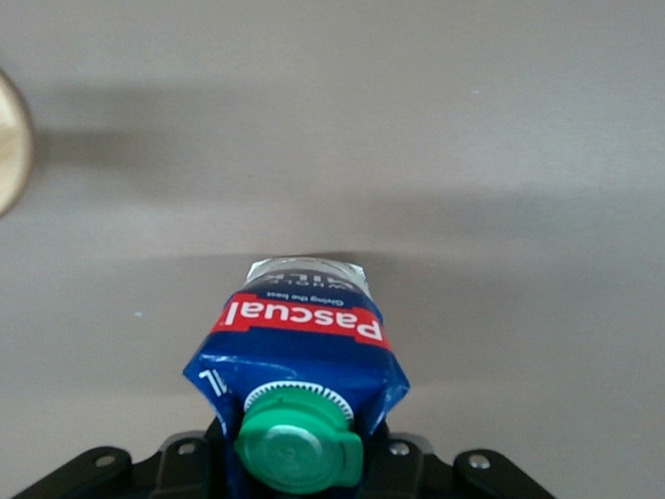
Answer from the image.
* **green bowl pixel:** no green bowl in this image
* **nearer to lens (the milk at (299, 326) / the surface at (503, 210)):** the milk at (299, 326)
